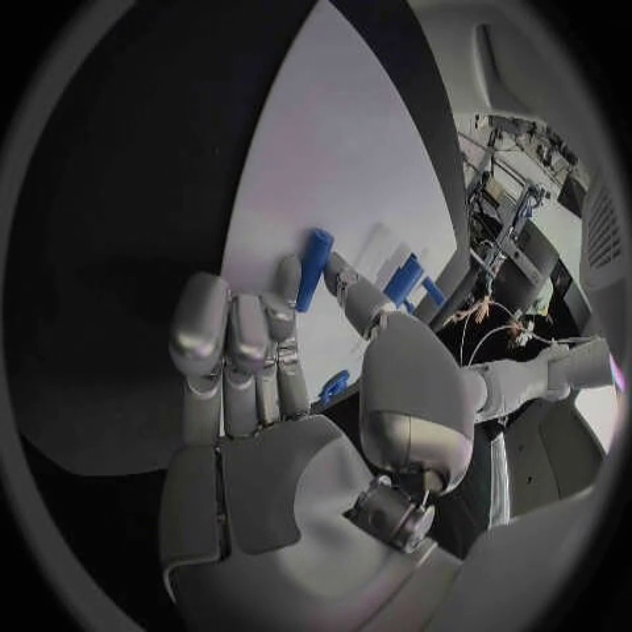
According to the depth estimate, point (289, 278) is 11.9 centimetres from the camera.
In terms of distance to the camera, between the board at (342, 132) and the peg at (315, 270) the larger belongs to the peg.
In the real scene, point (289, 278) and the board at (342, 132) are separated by 8.2 centimetres, point to point.
